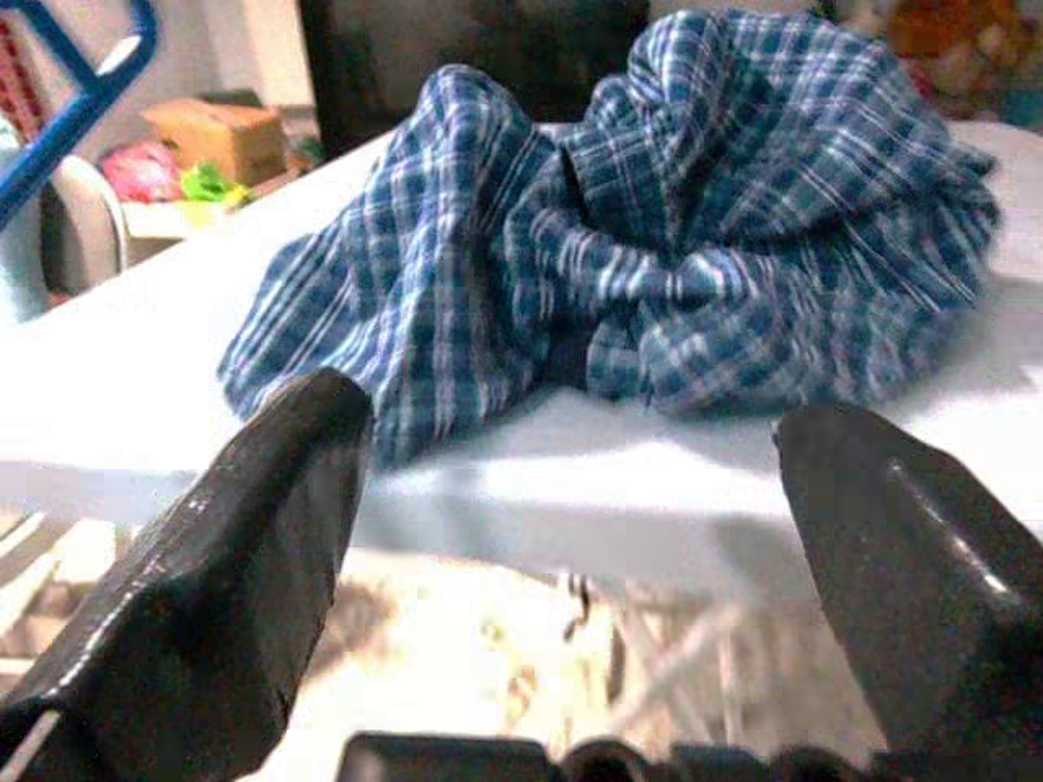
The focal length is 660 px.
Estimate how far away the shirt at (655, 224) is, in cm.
26.8
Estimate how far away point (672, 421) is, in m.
0.227
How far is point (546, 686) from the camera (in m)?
0.964
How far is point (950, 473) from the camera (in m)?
0.075
